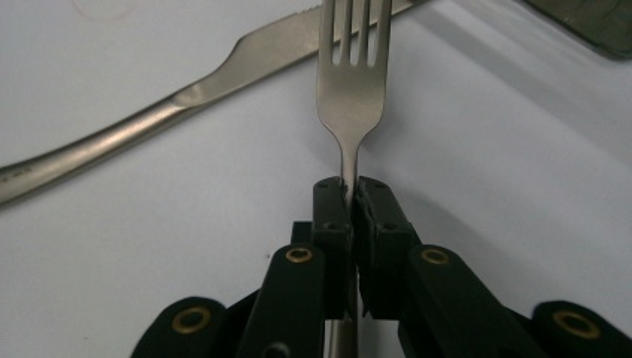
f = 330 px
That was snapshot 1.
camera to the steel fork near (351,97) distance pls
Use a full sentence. The distance from the camera to the steel fork near (351,97) is 0.097m.
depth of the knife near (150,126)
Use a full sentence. The distance from the camera to the knife near (150,126) is 0.134m.
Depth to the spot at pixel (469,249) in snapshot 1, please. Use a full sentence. Measured from the camera, the spot at pixel (469,249) in snapshot 1 is 0.112m away.
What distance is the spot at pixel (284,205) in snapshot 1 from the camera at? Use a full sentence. As far as I can tell, the spot at pixel (284,205) in snapshot 1 is 0.122m from the camera.
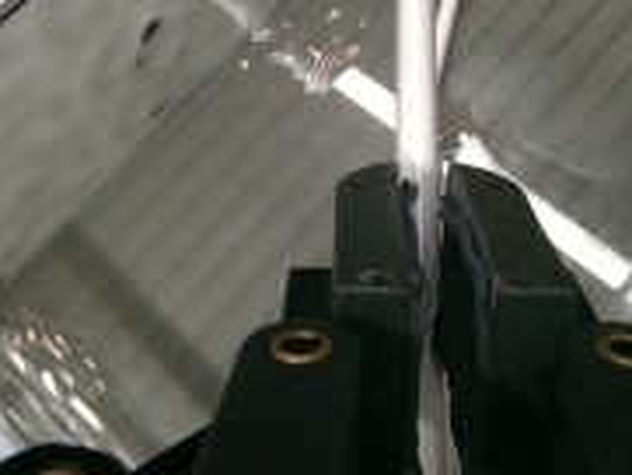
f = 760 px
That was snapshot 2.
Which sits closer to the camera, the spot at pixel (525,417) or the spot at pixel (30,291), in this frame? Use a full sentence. Between the spot at pixel (525,417) and the spot at pixel (30,291), the one more in the foreground is the spot at pixel (525,417).
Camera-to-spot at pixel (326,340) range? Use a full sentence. As far as I can tell, the spot at pixel (326,340) is 0.072m from the camera.
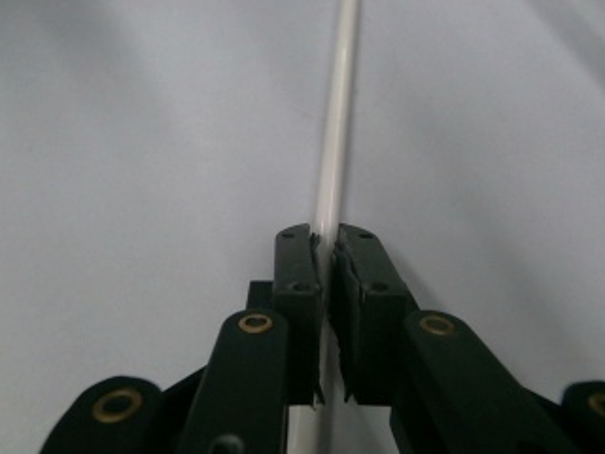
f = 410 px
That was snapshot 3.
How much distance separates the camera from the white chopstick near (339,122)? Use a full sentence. The distance between the lens and the white chopstick near (339,122) is 0.123m.
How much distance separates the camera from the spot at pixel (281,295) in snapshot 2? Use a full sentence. The spot at pixel (281,295) in snapshot 2 is at a depth of 0.216m.
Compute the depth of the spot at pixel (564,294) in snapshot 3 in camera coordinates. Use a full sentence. The camera depth at the spot at pixel (564,294) in snapshot 3 is 0.110m.
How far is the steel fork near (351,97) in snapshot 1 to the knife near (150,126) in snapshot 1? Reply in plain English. Straight-line distance, the steel fork near (351,97) in snapshot 1 to the knife near (150,126) in snapshot 1: 0.087m.
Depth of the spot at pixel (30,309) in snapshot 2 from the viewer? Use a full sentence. The camera is separated from the spot at pixel (30,309) in snapshot 2 by 0.230m.
